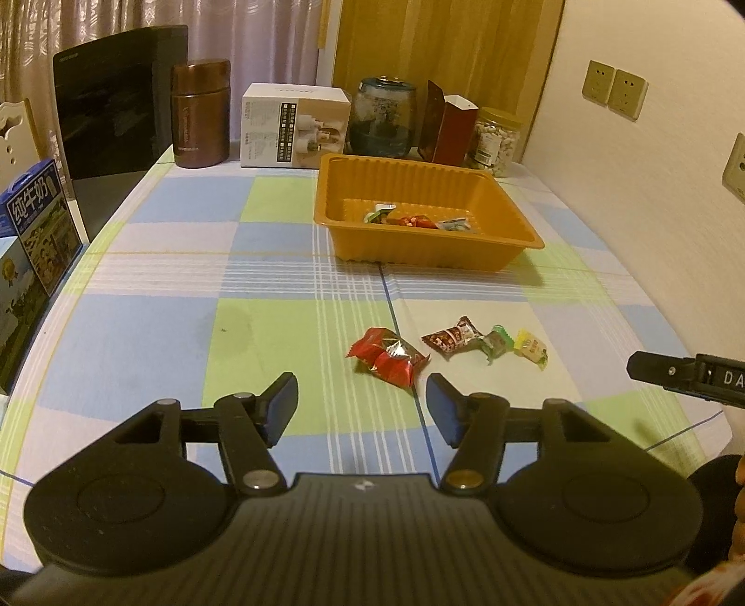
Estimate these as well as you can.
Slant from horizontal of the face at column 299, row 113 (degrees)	88 degrees
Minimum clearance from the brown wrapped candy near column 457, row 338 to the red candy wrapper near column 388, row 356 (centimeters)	2.8 cm
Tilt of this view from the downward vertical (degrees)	46 degrees
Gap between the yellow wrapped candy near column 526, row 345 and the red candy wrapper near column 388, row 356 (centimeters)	10.2 cm
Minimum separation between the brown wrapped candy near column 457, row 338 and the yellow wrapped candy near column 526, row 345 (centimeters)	4.1 cm
